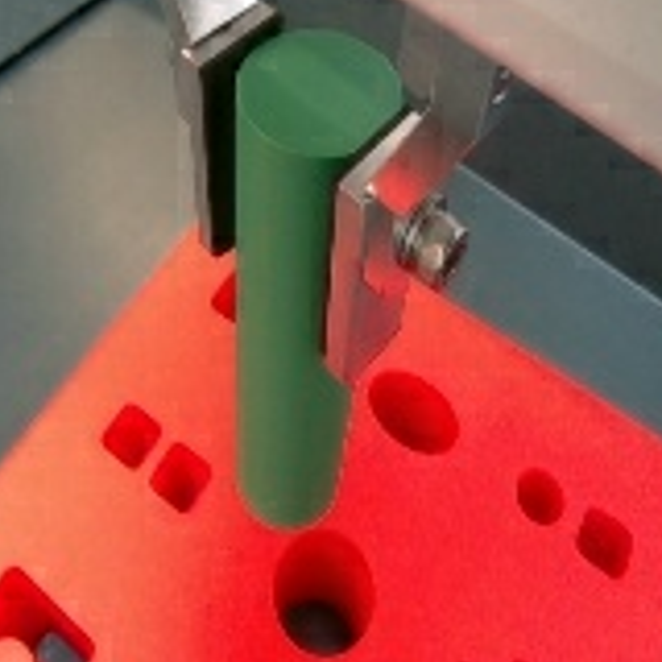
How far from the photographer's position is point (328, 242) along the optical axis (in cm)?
13.2

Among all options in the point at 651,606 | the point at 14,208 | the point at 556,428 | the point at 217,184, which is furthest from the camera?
the point at 14,208

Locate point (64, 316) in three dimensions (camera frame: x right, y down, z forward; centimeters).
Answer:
(-14.1, -0.6, 33.1)

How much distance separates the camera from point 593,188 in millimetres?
374

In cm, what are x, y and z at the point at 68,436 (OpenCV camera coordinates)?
(-10.3, 3.1, 24.2)

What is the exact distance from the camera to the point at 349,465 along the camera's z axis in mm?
247

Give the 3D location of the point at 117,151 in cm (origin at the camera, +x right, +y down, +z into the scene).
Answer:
(-13.2, -8.4, 39.6)

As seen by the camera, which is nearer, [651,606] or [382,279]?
[382,279]

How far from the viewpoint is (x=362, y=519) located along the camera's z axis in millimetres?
237

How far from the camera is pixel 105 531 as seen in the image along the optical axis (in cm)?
22.4

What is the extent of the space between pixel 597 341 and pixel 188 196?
234mm

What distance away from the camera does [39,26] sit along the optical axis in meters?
0.440

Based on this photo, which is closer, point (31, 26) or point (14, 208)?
point (14, 208)

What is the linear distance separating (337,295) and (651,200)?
0.934 feet

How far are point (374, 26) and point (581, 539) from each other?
0.889 feet

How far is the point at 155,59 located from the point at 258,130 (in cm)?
35.4

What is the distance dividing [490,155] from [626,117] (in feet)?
1.120

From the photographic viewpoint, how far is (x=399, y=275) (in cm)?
12.4

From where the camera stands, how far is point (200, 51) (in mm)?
133

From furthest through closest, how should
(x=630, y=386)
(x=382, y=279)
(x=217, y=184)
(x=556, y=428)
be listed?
1. (x=630, y=386)
2. (x=556, y=428)
3. (x=217, y=184)
4. (x=382, y=279)

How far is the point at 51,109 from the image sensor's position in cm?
41.1

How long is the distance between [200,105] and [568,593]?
179mm

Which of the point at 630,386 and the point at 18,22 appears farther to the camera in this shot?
the point at 18,22
